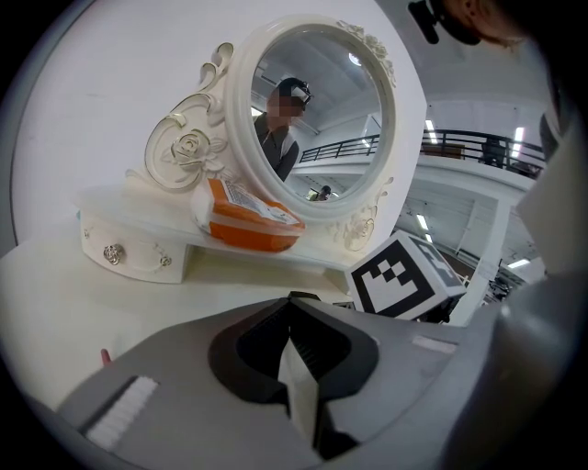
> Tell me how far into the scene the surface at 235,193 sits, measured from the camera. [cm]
Approx. 15.3cm.
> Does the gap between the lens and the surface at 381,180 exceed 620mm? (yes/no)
No.
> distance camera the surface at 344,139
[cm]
Approx. 380.0cm.
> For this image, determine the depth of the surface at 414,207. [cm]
Approx. 296.5cm.
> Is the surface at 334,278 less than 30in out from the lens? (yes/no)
Yes.
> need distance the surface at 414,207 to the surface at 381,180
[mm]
Approx. 4034mm.
